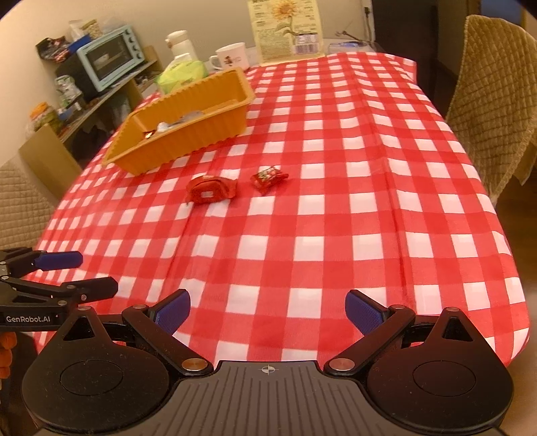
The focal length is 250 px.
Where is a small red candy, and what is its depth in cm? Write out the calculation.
Pixel: (265, 179)
Edges: (255, 187), (278, 170)
Apparent size = √((278 - 255)² + (187 - 170)²) = 29 px
Physical size ≈ 3.5 cm
Distance = focal length · physical size / apparent size = 250 · 3.5 / 29 = 30.2 cm
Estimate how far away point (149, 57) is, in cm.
116.0
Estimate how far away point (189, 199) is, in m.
0.296
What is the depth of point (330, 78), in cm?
46.3
